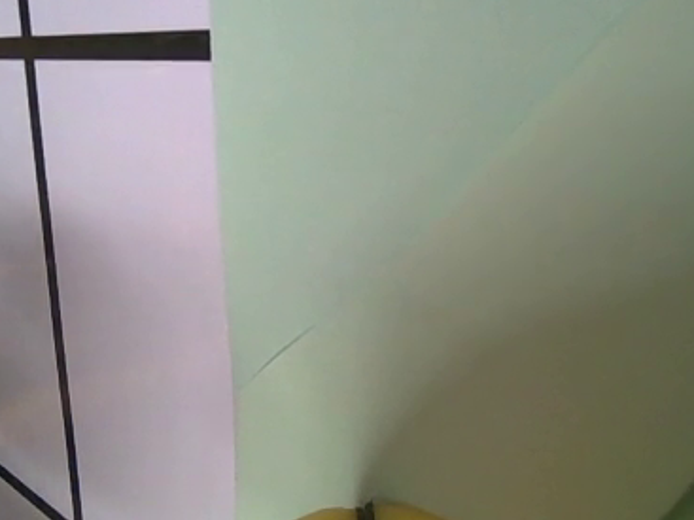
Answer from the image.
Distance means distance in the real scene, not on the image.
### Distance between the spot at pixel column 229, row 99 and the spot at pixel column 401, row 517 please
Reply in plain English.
I get 55 mm.

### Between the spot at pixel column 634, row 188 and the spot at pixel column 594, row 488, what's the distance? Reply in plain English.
Roughly 30 mm in a straight line.

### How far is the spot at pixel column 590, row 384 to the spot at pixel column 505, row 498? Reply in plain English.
17 mm

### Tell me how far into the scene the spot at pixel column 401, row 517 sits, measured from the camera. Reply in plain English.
84 mm.

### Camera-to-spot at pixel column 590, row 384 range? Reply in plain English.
The depth is 71 mm.

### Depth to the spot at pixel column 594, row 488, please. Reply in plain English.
Maybe 72 mm.

